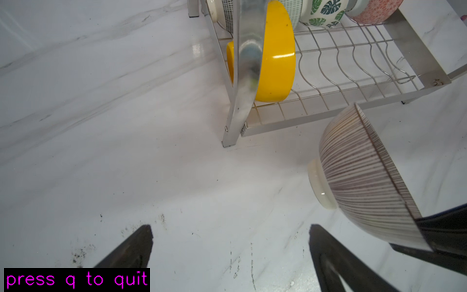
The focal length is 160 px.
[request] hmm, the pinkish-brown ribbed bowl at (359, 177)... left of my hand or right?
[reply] Right, judging by the image.
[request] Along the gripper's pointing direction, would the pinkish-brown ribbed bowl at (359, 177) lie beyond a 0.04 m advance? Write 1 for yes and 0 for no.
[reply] 0
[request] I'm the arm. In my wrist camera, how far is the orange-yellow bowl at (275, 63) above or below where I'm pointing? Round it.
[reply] You need 0.08 m up.
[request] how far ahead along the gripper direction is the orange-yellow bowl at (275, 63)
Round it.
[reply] About 0.13 m along the axis.
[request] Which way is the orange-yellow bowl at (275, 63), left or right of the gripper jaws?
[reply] That's right.
